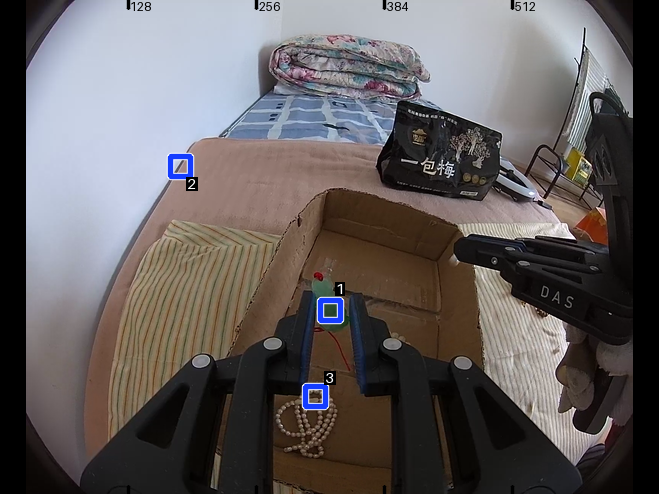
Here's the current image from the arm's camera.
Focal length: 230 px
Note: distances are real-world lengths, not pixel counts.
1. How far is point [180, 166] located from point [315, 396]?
I get 43.3 cm.
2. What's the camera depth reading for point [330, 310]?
Around 12.0 cm.
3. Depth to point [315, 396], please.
Approximately 15.4 cm.
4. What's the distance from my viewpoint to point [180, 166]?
That's 36.4 cm.
